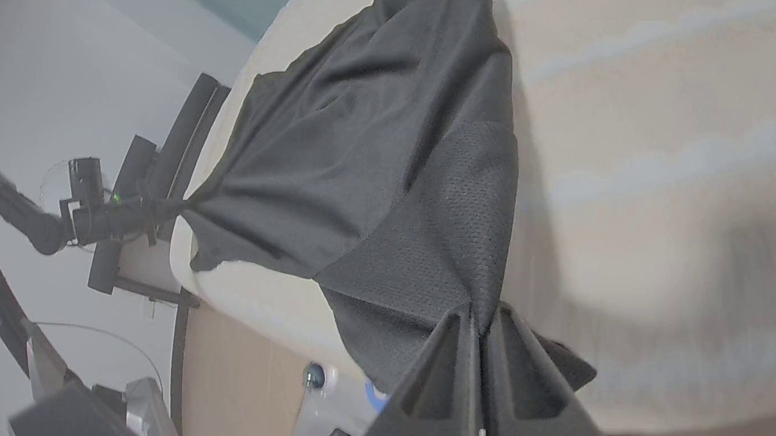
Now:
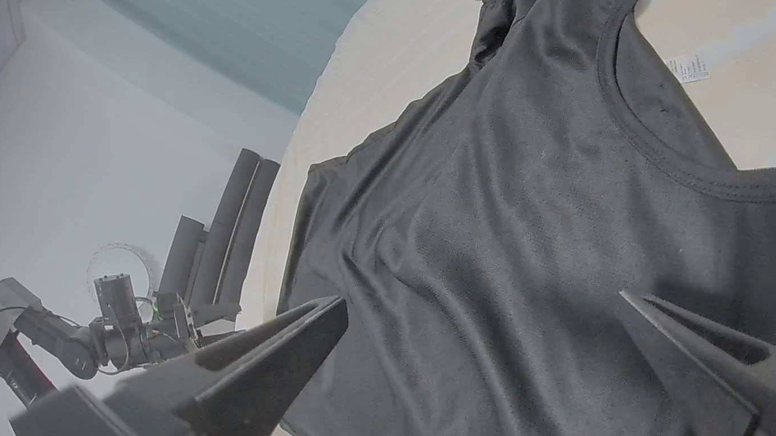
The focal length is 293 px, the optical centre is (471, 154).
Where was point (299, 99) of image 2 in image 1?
[261, 29]
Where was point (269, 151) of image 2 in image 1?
[225, 78]
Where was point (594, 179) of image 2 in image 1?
[416, 72]
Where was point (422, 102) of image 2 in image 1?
[342, 27]
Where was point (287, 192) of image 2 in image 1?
[233, 107]
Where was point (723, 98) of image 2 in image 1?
[523, 21]
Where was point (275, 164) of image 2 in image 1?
[227, 89]
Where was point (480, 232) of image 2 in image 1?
[344, 111]
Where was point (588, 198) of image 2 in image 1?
[408, 84]
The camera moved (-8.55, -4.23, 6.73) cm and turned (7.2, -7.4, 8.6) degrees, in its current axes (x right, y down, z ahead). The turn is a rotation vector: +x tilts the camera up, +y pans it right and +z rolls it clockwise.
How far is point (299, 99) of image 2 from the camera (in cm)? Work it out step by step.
In image 1: (261, 29)
Lens distortion: too large to triangulate
Depth by eye ~ 216.3 cm
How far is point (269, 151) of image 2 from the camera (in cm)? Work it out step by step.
In image 1: (225, 78)
Lens distortion: too large to triangulate
Depth by eye ~ 202.4 cm
